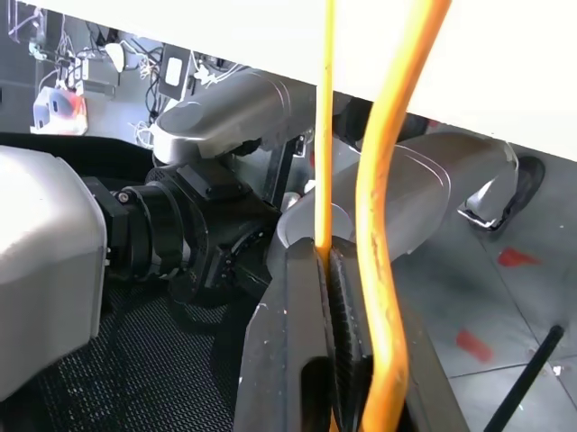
Input: Give me the depth of the point at (163, 154).
Output: 0.321 metres
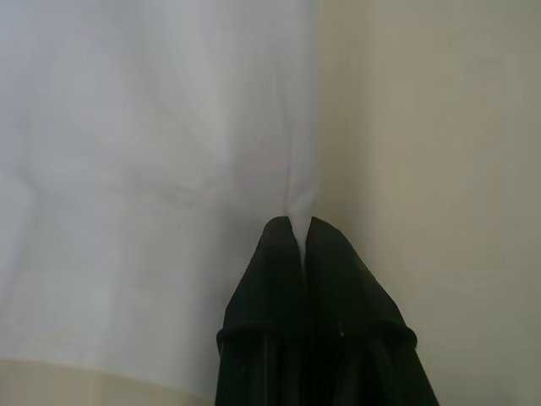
Input: Give me the depth of the point at (166, 207).
Output: 0.109 metres
